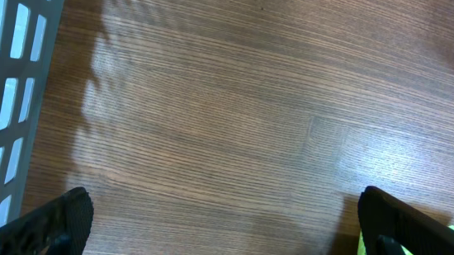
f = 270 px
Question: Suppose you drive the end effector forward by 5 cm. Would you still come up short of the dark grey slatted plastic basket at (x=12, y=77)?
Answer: yes

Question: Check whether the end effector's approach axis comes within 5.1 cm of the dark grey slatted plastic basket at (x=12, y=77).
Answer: no

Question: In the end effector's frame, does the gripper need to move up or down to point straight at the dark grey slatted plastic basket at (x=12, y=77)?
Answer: up

